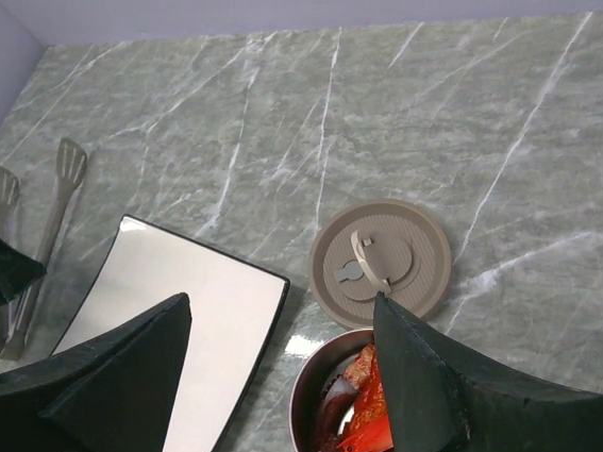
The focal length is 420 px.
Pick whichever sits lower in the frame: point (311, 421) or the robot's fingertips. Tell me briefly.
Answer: In the frame, point (311, 421) appears lower than the robot's fingertips.
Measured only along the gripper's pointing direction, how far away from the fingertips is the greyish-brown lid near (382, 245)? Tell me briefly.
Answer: 14.4 cm in the pointing direction.
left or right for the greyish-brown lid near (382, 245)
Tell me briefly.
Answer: The greyish-brown lid near (382, 245)? right.
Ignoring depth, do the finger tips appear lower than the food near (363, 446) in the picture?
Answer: No.
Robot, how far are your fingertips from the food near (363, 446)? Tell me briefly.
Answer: It's 14.3 cm.
